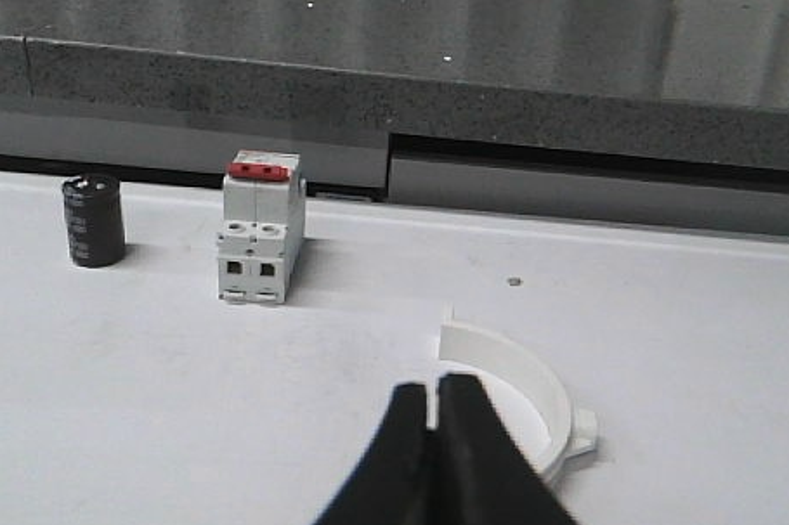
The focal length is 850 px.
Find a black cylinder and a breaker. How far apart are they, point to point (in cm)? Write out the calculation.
Black cylinder: at (91, 196), depth ≈ 46.4 cm
Breaker: at (260, 233), depth ≈ 45.4 cm
Gap in the image plane ≈ 9.6 cm
Depth gap = 46.4 - 45.4 = 1.0 cm
Total distance = √(gap in the image plane² + depth gap²) = √(9.6² + 1.0²) = 9.7 cm
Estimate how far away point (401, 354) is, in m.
0.44
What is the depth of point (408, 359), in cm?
43.8
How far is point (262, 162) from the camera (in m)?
0.47
